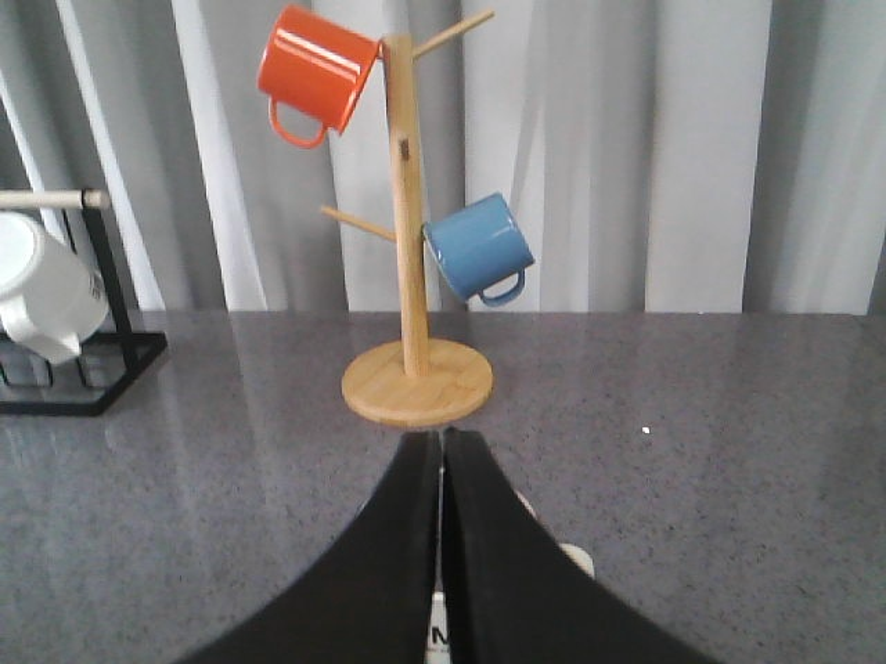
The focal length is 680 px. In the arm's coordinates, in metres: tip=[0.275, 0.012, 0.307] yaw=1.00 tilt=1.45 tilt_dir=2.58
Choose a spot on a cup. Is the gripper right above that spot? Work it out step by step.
Cup: pixel (478, 245)
Where the gripper would land: below the picture
Error right in the picture ≈ 0.019 m
Error up in the picture ≈ 0.391 m
Picture right, in the arm's axes = (cos(yaw), sin(yaw)) = (cos(1.00), sin(1.00)) = (0.540, 0.841)
Picture up, in the arm's axes = (-sin(yaw), cos(yaw)) = (-0.841, 0.540)
Move = error right × picture right + error up × picture up = 0.019 × (0.540, 0.841) + 0.391 × (-0.841, 0.540) = (-0.319, 0.227) m
Target = tip + move = (0.275, 0.012) + (-0.319, 0.227) = (-0.044, 0.239) m
Distance to move = √((-0.319)² + 0.227²) = 0.392 m
Lined up (within 0.02 m)? 0.392 ≥ 0.02, so no
